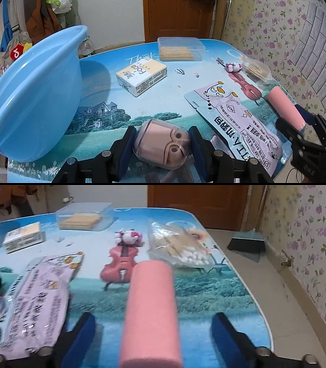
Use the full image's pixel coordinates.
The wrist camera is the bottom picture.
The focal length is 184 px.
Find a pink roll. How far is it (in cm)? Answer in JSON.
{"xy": [150, 320], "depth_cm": 9.9}
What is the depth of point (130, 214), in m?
0.343
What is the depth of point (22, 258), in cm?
20.3
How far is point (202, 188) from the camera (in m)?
1.427
